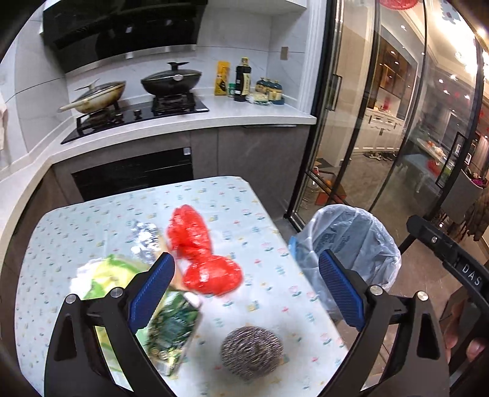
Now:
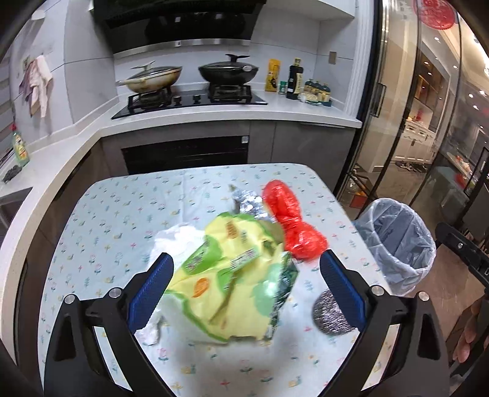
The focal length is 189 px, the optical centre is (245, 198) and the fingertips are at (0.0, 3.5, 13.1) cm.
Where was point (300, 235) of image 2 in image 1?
[201, 270]
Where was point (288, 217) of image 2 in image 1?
[193, 248]
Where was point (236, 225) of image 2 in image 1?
[112, 271]
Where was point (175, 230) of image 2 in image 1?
[86, 268]
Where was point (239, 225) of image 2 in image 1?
[112, 271]
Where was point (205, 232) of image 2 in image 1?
[93, 276]
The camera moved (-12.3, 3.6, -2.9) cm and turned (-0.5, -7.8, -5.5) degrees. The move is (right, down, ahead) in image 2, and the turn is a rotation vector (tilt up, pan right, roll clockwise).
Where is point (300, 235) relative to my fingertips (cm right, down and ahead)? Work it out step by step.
In image 1: (201, 270)
Lens distortion: too large to triangulate
Depth ≈ 28.3 cm
Right of the camera ≈ 8.8 cm
Down from the camera ≈ 5.8 cm
From the fingertips = (right, down, depth) - fingertips = (8.8, 5.8, 28.3) - (0.0, 3.5, 13.1) = (8.8, 2.3, 15.2) cm
Between the fingers? no
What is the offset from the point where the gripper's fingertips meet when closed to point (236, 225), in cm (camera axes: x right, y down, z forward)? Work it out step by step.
In image 1: (112, 271)
Lens distortion: too large to triangulate
Depth ≈ 20.6 cm
Right of the camera = (x - centre x) * depth / focal length = (236 - 245) * 20.6 / 189 = -1.0 cm
Down from the camera = (y - centre y) * depth / focal length = (225 - 198) * 20.6 / 189 = 2.9 cm
From the fingertips = (right, down, depth) - fingertips = (-1.0, 2.9, 20.6) - (0.0, 3.5, 13.1) = (-1.0, -0.6, 7.5) cm
Between the fingers? no
